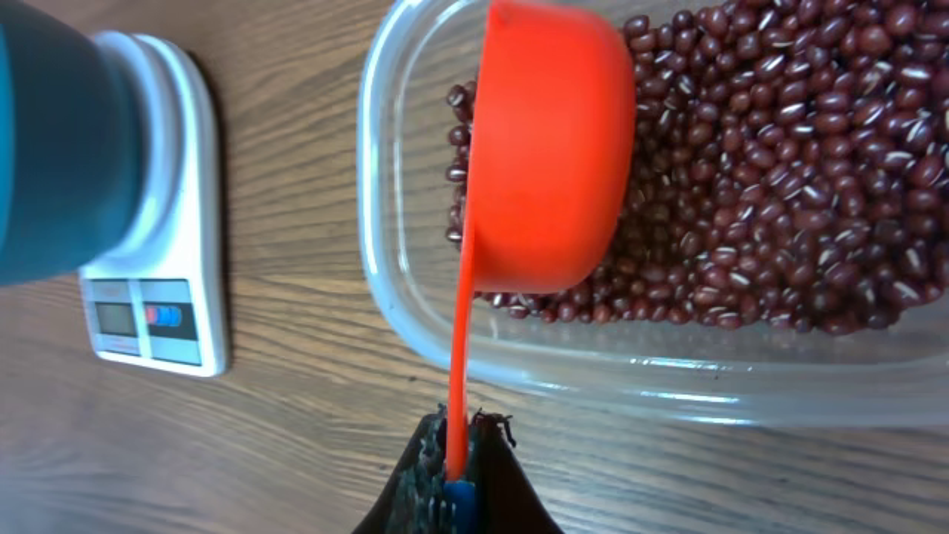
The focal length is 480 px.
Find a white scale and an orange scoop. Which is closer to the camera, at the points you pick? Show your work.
White scale: at (153, 291), depth: about 31.1 cm
Orange scoop: at (555, 109), depth: about 9.6 cm
Comparison: 9.6 < 31.1
Answer: orange scoop
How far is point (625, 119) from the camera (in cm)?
10.0
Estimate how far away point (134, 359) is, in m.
0.339
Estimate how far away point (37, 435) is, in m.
0.467
